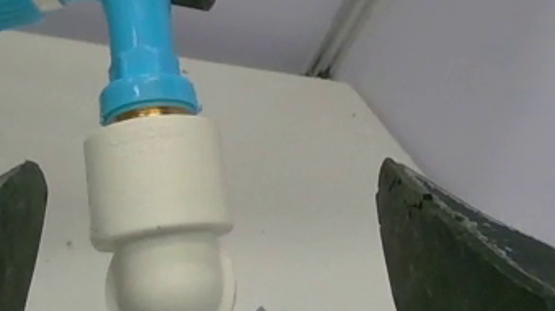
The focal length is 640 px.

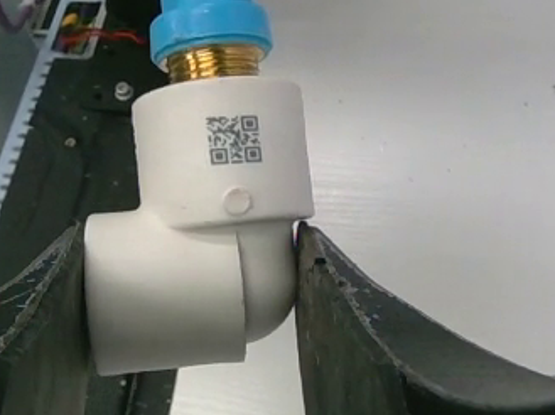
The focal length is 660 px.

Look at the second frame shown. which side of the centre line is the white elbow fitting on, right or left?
left
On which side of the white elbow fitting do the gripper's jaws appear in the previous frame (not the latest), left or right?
right
